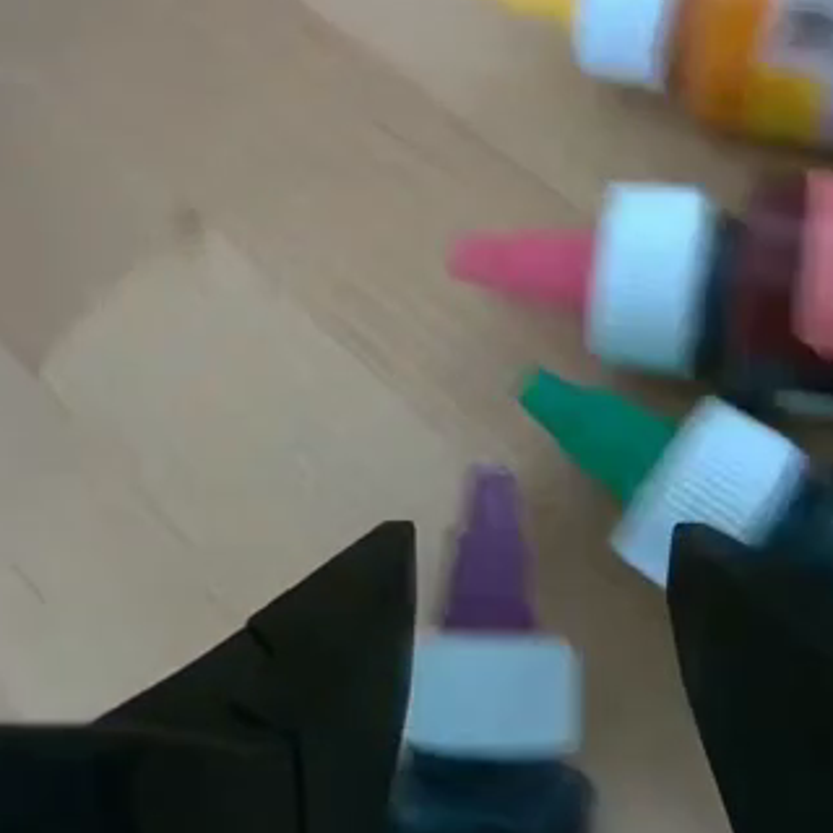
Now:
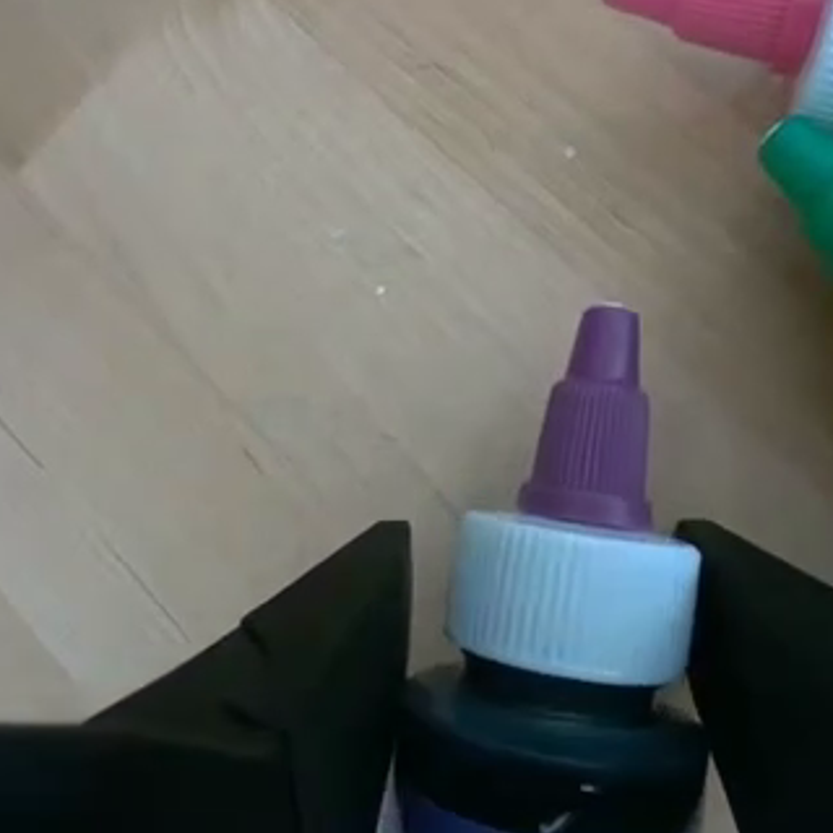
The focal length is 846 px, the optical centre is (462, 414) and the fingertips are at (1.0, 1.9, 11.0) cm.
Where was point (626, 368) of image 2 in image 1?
[510, 518]
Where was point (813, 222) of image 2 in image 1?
[566, 442]
